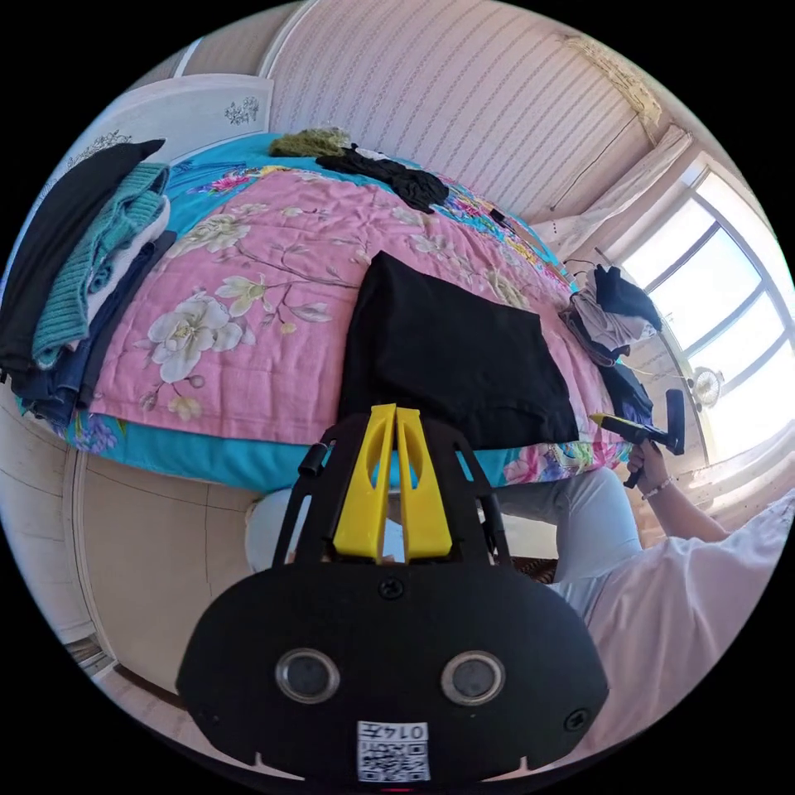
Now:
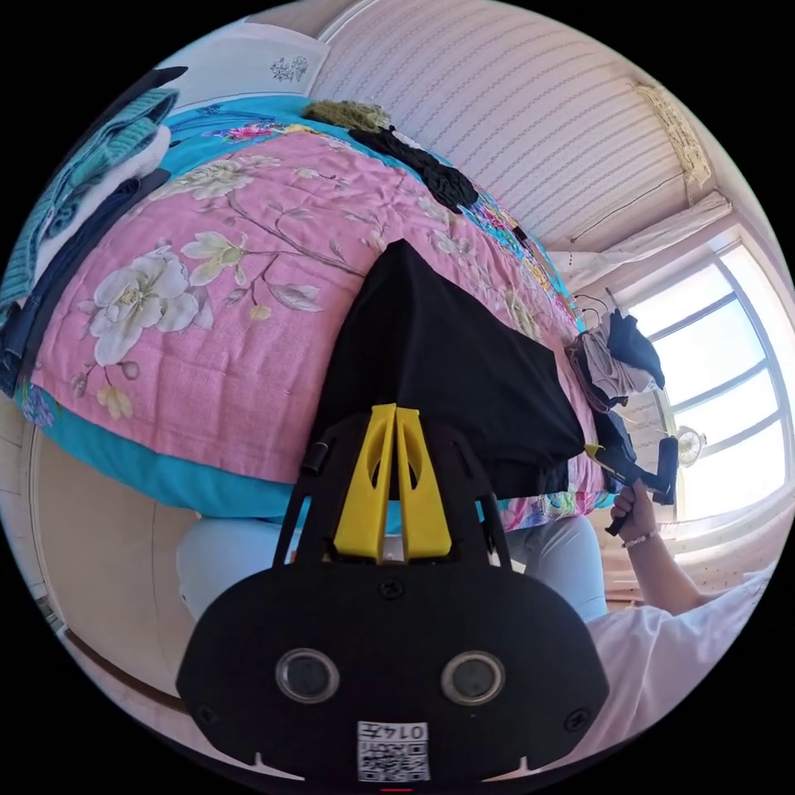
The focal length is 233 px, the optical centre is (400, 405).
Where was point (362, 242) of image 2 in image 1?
[351, 261]
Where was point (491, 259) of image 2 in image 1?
[469, 247]
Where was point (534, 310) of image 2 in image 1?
[520, 284]
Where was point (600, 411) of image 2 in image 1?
[606, 365]
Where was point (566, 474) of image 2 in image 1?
[575, 425]
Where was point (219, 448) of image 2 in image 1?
[273, 425]
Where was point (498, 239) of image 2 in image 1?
[476, 226]
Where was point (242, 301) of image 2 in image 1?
[272, 322]
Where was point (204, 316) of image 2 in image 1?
[248, 336]
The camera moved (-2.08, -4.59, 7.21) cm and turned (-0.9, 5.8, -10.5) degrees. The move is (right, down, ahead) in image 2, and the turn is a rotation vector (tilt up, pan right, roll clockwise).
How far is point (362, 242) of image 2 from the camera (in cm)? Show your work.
Same point in image 1: (351, 261)
Lens distortion: too large to triangulate
Depth by eye: about 28.8 cm
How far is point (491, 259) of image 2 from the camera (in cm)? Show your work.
Same point in image 1: (469, 247)
Lens distortion: too large to triangulate
Depth by eye: about 59.0 cm
